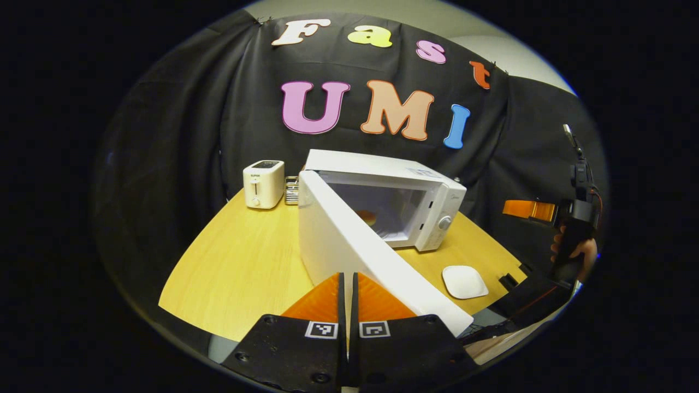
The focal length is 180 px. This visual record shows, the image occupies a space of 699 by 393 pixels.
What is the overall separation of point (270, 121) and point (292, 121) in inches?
4.31

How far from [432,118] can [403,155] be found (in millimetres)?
279

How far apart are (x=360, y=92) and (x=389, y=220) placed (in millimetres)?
628

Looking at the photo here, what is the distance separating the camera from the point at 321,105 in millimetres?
667

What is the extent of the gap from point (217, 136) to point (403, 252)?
950 mm

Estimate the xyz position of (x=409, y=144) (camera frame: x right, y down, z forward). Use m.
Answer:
(0.292, -0.303, 0.770)

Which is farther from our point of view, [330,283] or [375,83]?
[375,83]

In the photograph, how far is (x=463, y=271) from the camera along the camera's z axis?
416 millimetres

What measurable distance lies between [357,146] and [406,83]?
1.434 feet

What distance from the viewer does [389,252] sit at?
0.510ft

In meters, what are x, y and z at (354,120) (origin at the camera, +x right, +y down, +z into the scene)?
(0.024, -0.399, 0.702)

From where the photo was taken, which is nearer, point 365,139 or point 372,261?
point 372,261

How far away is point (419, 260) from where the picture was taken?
1.504 ft

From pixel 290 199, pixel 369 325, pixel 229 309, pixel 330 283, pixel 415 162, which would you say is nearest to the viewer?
pixel 369 325

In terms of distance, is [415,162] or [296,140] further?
[296,140]

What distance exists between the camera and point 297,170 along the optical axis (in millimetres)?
797

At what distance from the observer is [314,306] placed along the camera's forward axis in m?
0.090

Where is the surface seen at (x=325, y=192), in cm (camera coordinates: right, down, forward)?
(-3.5, -1.2, 25.6)

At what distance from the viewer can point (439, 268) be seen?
42.9 cm

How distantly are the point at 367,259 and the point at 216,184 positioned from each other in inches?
34.29

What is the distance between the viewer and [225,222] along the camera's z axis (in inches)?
17.98

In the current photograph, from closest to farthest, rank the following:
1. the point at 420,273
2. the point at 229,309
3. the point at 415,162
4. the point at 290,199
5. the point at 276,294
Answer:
1. the point at 229,309
2. the point at 276,294
3. the point at 420,273
4. the point at 415,162
5. the point at 290,199

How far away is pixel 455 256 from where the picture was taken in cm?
48.3
